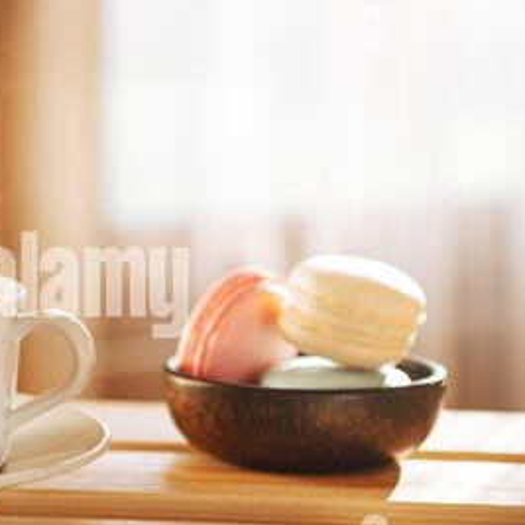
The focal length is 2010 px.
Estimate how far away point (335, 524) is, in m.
0.678
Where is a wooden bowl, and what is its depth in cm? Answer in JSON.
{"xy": [307, 419], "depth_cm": 70.1}
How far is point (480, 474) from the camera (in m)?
0.735
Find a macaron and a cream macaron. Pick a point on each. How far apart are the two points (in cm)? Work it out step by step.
Macaron: at (331, 376), depth: about 71.7 cm
Cream macaron: at (352, 309), depth: about 71.1 cm
Gap in the image plane: about 2.5 cm
Depth gap = 71.7 - 71.1 = 0.6 cm
Straight-line distance = sqrt(gap in the image plane^2 + depth gap^2) = sqrt(2.5^2 + 0.6^2) = 2.6 cm
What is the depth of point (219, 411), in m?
0.713
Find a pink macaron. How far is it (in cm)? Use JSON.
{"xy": [234, 329], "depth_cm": 73.0}
